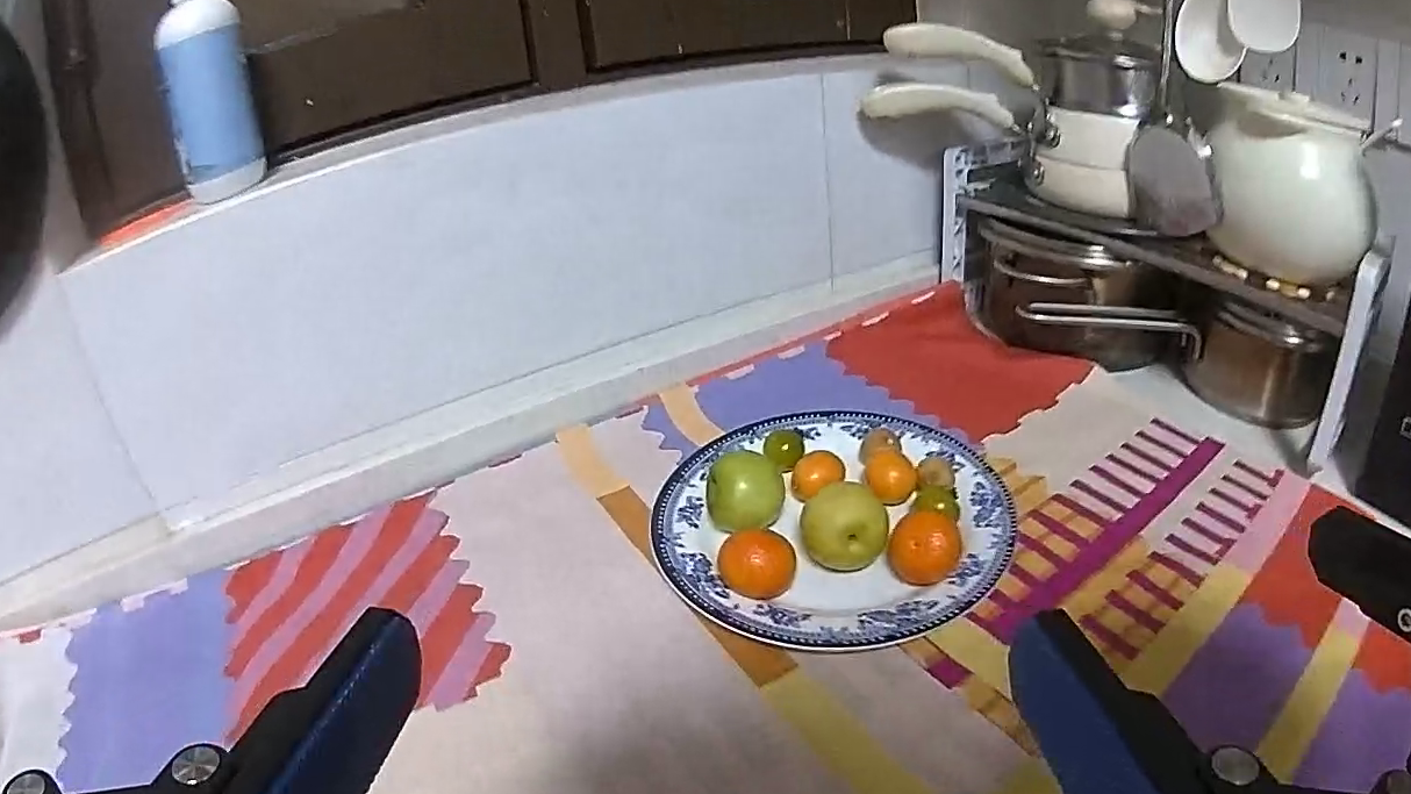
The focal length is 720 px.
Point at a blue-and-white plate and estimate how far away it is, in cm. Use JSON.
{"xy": [829, 610], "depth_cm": 36.6}
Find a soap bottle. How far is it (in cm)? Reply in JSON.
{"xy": [197, 38], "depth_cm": 30.2}
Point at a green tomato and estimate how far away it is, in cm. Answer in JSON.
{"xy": [790, 443], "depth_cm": 47.6}
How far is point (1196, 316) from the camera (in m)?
0.493
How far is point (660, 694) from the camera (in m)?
0.333
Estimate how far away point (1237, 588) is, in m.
0.327
